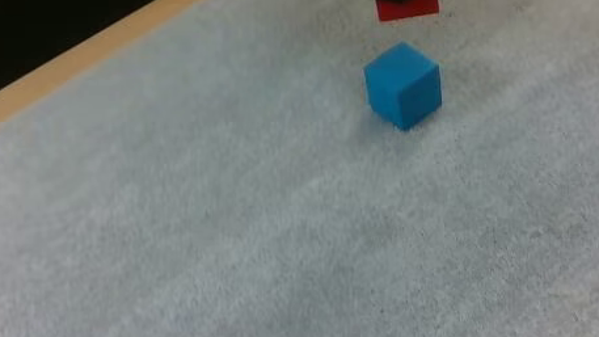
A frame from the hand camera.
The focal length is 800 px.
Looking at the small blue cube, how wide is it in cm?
around 5.8 cm

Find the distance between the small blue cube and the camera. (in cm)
around 54.3 cm

